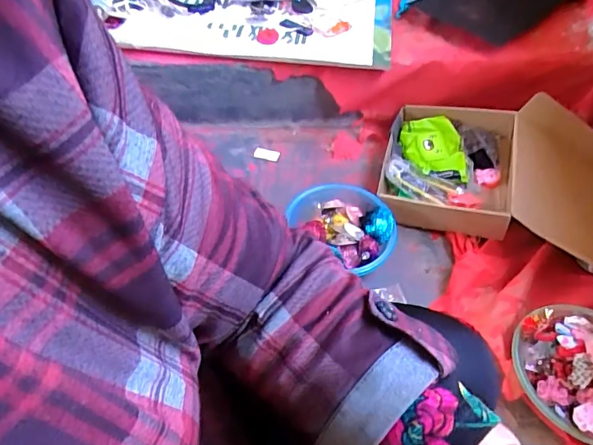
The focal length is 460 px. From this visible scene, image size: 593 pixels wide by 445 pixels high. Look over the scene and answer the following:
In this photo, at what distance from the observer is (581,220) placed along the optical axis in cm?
103.4

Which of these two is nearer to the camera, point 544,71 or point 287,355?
point 287,355

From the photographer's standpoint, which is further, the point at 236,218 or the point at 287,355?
the point at 287,355

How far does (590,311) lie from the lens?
32.26 inches

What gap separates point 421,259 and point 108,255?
878 mm

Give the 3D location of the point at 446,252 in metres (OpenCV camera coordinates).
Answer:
(0.318, 0.064, 0.983)

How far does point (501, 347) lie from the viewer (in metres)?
0.794

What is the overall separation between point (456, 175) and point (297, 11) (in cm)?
60.6

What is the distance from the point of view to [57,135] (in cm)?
15.1

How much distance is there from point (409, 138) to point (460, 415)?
3.076 ft

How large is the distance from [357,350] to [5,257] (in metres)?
0.194

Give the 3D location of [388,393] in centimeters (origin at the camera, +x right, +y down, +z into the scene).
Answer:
(5.2, 9.7, 26.2)

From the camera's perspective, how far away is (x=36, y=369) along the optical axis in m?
0.160

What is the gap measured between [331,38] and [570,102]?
2.074 ft

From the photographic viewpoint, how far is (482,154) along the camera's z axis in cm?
103.3

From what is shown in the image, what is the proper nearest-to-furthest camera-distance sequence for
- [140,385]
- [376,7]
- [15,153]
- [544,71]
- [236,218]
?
[15,153] < [140,385] < [236,218] < [544,71] < [376,7]

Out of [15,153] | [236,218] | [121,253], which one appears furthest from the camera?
[236,218]

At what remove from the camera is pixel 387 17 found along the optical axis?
1161mm

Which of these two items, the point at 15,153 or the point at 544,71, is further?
the point at 544,71

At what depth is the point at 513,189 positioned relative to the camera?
1.036m

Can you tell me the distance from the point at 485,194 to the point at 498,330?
0.334 meters

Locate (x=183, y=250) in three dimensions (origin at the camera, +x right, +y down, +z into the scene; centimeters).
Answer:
(-5.5, 1.4, 22.4)

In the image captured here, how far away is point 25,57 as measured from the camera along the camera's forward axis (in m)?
0.143
